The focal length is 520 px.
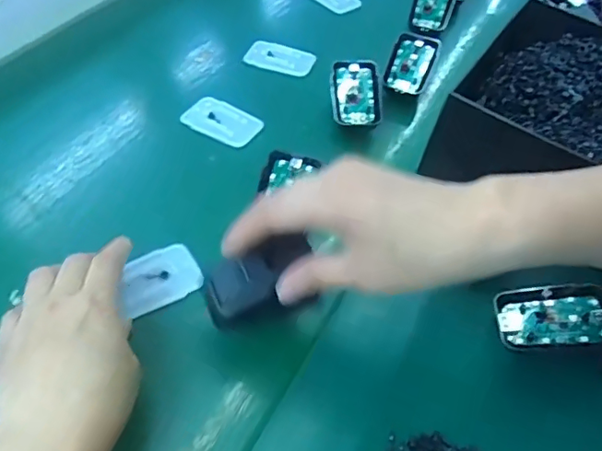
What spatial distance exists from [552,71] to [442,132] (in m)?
0.10

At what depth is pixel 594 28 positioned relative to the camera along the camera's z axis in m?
0.44

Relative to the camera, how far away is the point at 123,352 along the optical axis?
0.27 meters

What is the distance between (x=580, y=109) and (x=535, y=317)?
165 mm

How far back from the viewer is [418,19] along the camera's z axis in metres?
0.57

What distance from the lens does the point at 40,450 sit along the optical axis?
0.21 meters

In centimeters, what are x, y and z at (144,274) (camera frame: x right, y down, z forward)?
(-10.9, 3.4, 35.8)

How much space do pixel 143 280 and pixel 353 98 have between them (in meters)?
0.24

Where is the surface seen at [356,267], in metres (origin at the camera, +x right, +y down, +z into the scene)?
(0.028, 0.021, 0.261)

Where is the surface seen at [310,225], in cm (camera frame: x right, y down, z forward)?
(0.4, 0.0, 24.8)

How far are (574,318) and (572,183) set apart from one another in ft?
0.41

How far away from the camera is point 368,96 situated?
467 millimetres

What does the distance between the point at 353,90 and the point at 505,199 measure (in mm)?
252

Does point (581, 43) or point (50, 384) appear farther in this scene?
point (581, 43)

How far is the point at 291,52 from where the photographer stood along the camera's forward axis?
0.54 metres

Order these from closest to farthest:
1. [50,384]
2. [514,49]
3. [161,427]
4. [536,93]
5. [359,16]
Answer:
1. [50,384]
2. [161,427]
3. [536,93]
4. [514,49]
5. [359,16]

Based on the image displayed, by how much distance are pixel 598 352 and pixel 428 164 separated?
0.584 feet

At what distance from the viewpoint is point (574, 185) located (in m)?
0.24

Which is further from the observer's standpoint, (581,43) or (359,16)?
(359,16)

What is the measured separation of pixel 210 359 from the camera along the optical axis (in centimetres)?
34.4

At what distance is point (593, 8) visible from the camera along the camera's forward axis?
552mm

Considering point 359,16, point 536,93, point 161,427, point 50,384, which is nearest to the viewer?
point 50,384
